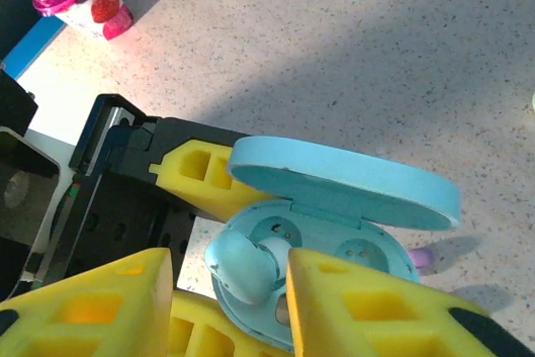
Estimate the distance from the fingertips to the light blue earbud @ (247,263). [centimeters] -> 2.1 cm
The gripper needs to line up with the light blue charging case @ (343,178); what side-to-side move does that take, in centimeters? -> right: 2.7 cm
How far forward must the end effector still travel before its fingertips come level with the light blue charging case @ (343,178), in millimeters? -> 9 mm
